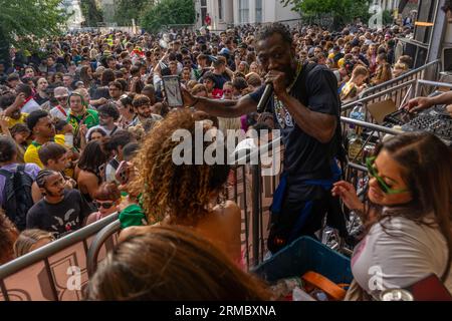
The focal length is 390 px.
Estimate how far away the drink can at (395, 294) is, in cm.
144.1
